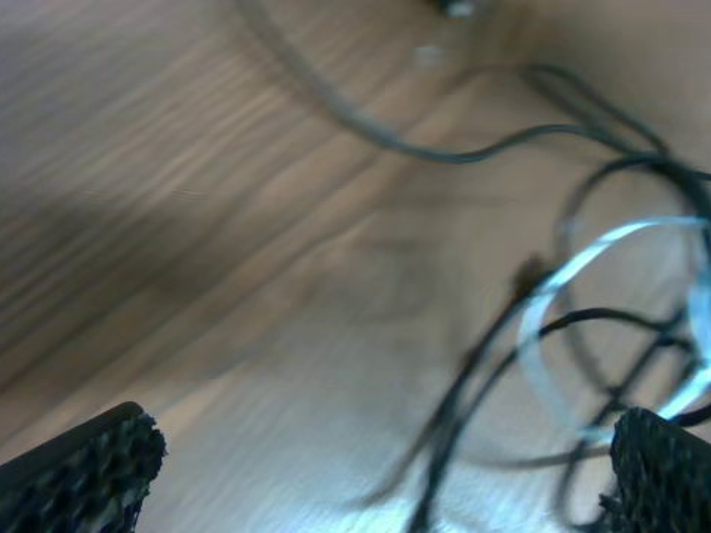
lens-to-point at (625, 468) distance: 9.0 cm
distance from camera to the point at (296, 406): 22.0 cm
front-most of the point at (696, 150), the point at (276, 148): The point at (276, 148)
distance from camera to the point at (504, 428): 24.5 cm
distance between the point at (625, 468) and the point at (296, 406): 15.4 cm
